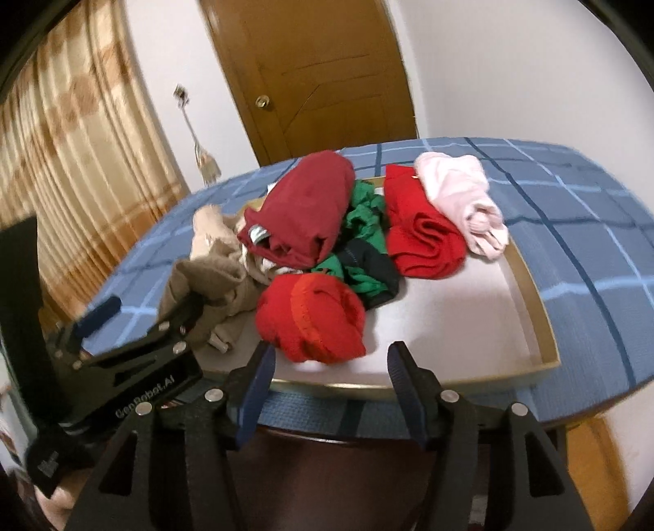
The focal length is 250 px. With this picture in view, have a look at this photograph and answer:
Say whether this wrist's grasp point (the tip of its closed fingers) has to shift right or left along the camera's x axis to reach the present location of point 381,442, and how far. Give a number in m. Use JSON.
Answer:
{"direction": "right", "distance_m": 0.028}

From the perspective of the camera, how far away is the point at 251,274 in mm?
205

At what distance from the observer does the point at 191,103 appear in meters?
0.90

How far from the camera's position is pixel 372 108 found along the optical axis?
3.604 feet

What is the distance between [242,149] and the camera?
3.758 feet

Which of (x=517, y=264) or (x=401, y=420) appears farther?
(x=517, y=264)

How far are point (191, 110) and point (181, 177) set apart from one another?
38.9 centimetres

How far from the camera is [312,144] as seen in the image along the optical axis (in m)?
1.20

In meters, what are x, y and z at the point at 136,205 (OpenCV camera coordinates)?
(-1.108, -0.437, 1.080)

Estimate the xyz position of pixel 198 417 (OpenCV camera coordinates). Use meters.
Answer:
(-0.040, 0.042, 0.061)

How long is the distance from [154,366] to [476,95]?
3.912 feet

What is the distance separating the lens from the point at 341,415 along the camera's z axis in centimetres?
13.5

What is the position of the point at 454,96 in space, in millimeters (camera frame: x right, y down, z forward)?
(573, -849, 807)

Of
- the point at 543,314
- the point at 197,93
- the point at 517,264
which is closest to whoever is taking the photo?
the point at 543,314

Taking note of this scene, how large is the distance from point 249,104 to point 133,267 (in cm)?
103.9

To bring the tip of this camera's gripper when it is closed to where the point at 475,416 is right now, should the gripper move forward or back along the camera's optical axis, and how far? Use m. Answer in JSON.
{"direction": "back", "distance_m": 0.068}

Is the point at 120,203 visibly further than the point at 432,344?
Yes

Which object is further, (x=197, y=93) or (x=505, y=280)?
(x=197, y=93)

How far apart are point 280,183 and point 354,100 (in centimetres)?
124.4

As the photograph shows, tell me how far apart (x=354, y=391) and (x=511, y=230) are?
0.23 m

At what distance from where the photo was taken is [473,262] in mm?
193

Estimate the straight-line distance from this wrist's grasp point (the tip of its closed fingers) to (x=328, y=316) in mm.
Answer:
21

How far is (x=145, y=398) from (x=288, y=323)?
0.09 metres

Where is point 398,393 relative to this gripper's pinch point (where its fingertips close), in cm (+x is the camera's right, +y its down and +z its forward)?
(2.8, 1.1, -3.3)

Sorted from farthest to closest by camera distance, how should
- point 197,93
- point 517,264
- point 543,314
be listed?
point 197,93 > point 517,264 > point 543,314

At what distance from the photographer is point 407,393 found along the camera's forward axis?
0.278 feet

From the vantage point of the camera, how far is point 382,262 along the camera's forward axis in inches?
6.75
